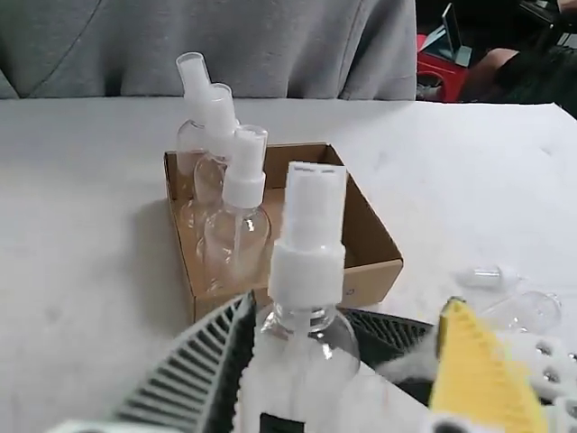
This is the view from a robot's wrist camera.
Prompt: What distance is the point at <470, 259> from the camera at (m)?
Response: 0.393 metres

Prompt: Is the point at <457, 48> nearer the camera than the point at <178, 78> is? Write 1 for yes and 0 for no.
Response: 0

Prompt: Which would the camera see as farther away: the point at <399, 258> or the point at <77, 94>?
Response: the point at <77, 94>

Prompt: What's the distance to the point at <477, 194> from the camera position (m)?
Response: 0.472 metres

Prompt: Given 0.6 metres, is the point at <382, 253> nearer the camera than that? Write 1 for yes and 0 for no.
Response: 1

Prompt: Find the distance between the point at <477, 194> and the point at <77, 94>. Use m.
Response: 0.474 metres

